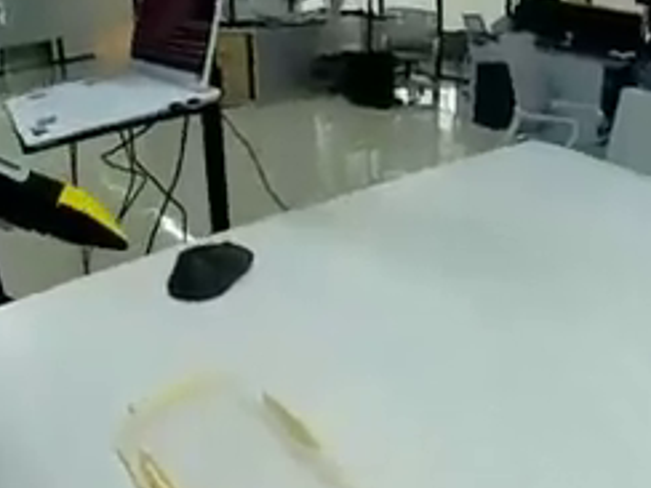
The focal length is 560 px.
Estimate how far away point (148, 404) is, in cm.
41.9
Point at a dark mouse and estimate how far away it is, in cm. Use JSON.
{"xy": [204, 270], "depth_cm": 57.7}
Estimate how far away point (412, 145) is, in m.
3.384
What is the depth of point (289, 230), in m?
0.697
